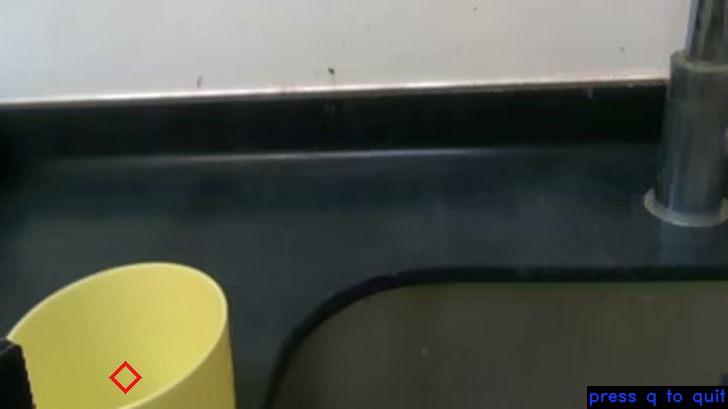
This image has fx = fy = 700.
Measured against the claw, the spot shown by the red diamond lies left.
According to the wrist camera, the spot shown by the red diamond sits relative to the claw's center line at 13.1 centimeters down.
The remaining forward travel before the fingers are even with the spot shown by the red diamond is 12.0 centimeters.
